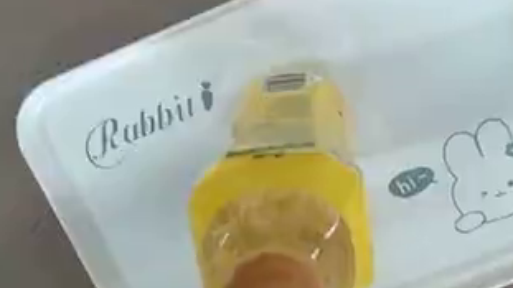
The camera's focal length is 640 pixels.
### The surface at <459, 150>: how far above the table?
Around 0.0 in

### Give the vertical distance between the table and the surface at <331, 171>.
Around 6.5 in

